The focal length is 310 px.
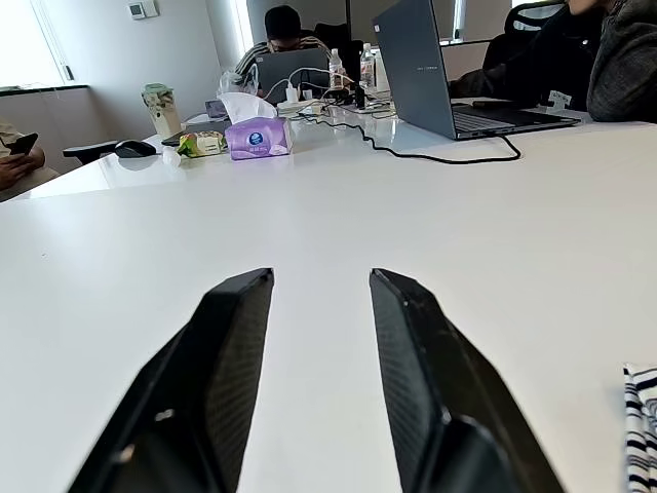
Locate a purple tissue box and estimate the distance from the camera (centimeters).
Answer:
[258,137], 64.1 centimeters

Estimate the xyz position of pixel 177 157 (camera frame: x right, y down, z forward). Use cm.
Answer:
(-33.4, -23.1, 67.5)

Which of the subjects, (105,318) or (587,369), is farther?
(105,318)

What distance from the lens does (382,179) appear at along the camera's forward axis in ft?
1.49

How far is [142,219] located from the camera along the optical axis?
1.360ft

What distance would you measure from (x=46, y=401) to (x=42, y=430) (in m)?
0.02

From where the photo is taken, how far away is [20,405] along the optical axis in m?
0.18

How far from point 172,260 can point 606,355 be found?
34.0 cm

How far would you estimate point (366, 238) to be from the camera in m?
0.31

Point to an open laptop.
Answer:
(421, 62)

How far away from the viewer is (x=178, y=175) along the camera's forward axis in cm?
59.7

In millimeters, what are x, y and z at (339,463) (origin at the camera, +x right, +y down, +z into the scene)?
(3, 87, 135)

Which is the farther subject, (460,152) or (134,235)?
(460,152)

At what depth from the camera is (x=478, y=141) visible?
56.9cm

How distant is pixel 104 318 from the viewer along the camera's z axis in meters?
0.24

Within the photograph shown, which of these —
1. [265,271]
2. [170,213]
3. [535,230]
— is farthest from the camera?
[170,213]

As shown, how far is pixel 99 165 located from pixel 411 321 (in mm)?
928

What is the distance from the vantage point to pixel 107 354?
207mm

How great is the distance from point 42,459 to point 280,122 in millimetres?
622
